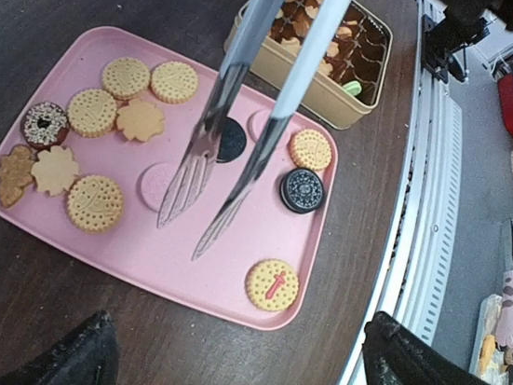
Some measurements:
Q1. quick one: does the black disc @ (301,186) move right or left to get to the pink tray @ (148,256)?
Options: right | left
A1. left

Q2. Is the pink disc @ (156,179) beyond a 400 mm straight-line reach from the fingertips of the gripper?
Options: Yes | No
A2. No

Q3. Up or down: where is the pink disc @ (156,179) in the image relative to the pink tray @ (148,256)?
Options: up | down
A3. up

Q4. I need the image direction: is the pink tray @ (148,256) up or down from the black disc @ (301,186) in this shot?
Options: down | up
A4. down

